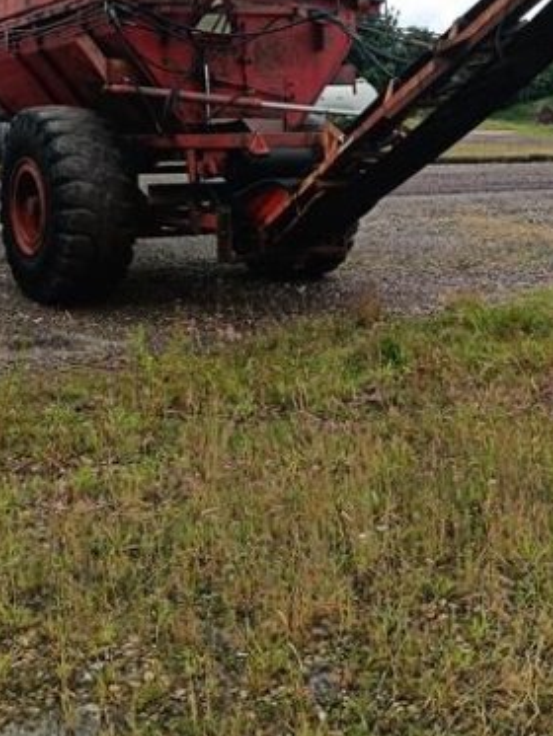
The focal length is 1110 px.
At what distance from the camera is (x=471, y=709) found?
2.57 metres

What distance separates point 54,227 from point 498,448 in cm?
369

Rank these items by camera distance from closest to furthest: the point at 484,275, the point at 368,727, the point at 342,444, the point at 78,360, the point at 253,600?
1. the point at 368,727
2. the point at 253,600
3. the point at 342,444
4. the point at 78,360
5. the point at 484,275

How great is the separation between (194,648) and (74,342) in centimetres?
369

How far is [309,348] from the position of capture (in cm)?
601

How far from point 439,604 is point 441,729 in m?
0.55

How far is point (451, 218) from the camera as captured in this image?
12.2 metres

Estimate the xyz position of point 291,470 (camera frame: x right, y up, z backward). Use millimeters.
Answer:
(54, -353, -3943)

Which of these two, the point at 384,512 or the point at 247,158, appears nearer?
the point at 384,512

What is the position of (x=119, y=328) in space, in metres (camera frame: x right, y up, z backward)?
(-0.94, 0.24, -6.67)

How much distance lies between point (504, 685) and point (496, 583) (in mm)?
474

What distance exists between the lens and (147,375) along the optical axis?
210 inches

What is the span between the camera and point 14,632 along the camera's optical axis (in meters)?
2.95

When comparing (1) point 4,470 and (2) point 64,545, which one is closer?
(2) point 64,545

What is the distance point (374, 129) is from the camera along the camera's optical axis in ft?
20.5

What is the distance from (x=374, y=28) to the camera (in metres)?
7.56

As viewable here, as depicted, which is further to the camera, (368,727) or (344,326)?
(344,326)

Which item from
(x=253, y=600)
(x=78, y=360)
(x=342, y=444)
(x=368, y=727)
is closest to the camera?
(x=368, y=727)

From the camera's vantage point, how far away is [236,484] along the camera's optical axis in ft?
12.6

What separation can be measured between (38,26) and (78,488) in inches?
183

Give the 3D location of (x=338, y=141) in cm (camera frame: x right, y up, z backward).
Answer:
(38, 139, -665)

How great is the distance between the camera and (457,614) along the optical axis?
9.77 feet

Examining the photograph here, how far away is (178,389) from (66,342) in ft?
4.77
